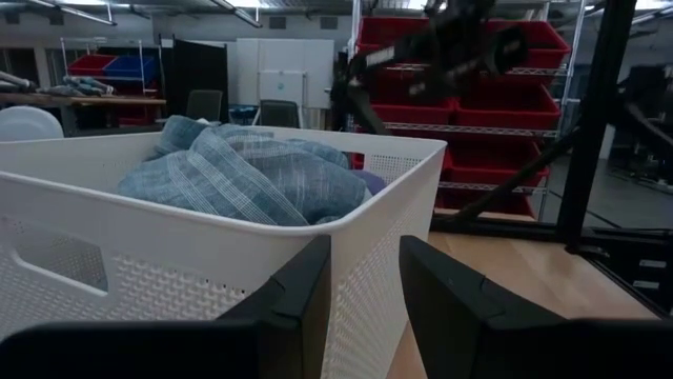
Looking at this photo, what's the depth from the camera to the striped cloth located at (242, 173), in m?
~0.23 metres
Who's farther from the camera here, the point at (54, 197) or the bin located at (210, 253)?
The point at (54, 197)
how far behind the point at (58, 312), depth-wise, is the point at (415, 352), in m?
~0.18 metres
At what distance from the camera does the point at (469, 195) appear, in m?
~2.04 metres
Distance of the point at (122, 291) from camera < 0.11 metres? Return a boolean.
False
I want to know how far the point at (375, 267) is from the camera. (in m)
~0.18 metres
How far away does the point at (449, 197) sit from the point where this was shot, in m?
~2.07 metres
